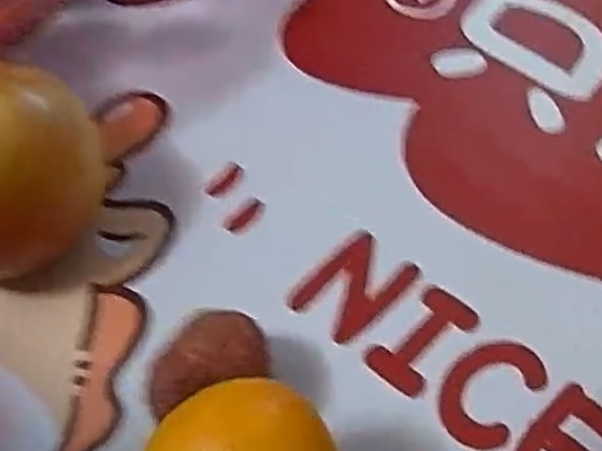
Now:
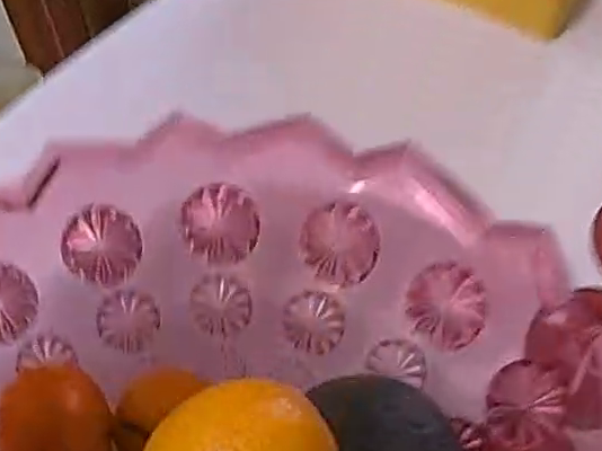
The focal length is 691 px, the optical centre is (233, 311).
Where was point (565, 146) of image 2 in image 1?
out of view
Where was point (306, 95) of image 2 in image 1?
out of view
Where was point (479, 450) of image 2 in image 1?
out of view
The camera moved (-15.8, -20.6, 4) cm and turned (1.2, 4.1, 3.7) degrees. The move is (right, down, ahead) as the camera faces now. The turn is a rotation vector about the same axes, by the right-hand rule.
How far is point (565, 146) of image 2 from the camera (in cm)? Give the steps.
In image 1: out of view, so can't triangulate
Depth by eye ≈ 30.5 cm
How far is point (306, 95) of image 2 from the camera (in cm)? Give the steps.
In image 1: out of view, so can't triangulate
Depth by eye ≈ 33.3 cm
